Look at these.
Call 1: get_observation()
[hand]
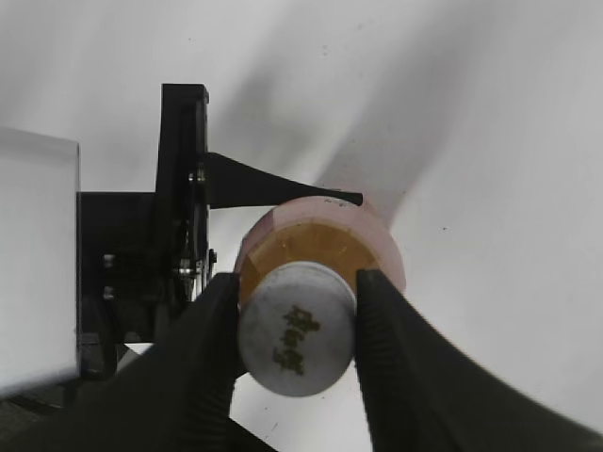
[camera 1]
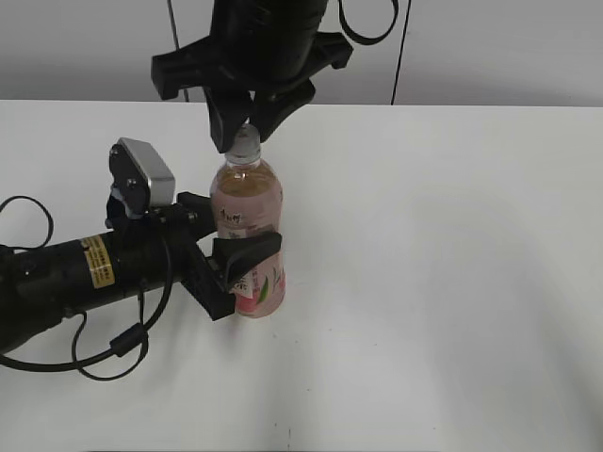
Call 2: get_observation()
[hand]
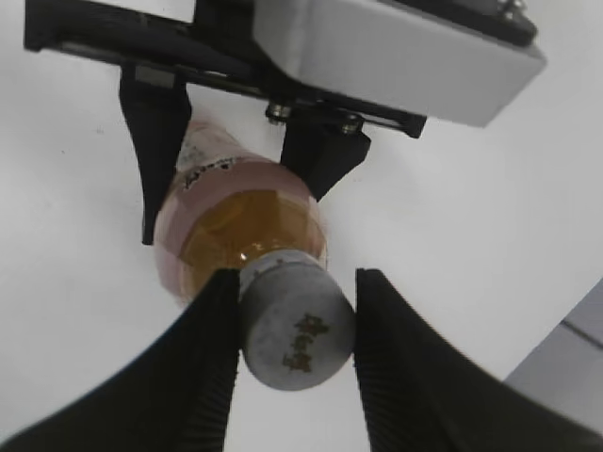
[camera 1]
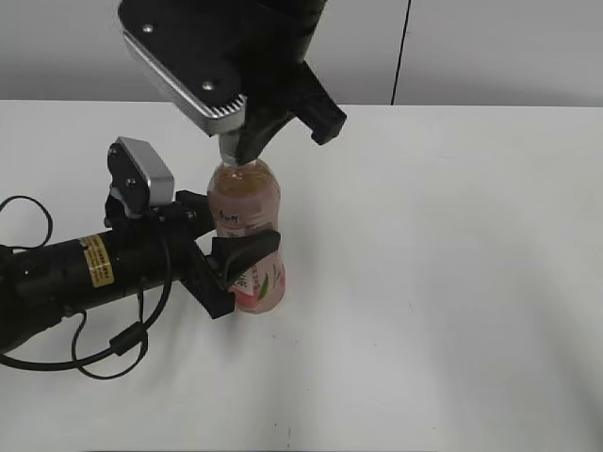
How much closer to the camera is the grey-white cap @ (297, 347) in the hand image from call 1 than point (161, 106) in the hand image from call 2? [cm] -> 4.1 centimeters
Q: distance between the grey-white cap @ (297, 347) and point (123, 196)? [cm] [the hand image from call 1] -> approx. 10.7 centimeters
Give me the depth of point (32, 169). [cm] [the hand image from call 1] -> approx. 11.9 centimeters
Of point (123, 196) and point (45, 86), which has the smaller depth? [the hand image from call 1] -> point (123, 196)
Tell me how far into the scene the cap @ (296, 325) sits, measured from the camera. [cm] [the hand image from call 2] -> approx. 10.8 centimeters
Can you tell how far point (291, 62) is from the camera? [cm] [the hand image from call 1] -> approx. 31.6 centimeters
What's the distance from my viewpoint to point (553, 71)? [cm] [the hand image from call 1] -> approx. 28.9 centimeters
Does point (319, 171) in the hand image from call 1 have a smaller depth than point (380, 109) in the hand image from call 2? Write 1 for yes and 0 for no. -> 0
